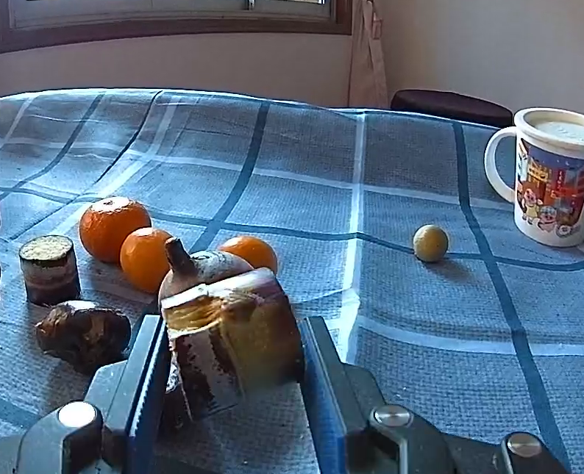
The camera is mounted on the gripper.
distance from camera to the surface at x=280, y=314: 105 millimetres
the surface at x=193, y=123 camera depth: 462 millimetres
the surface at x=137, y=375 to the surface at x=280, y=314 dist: 35 millimetres
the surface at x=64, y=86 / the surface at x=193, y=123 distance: 1028 millimetres
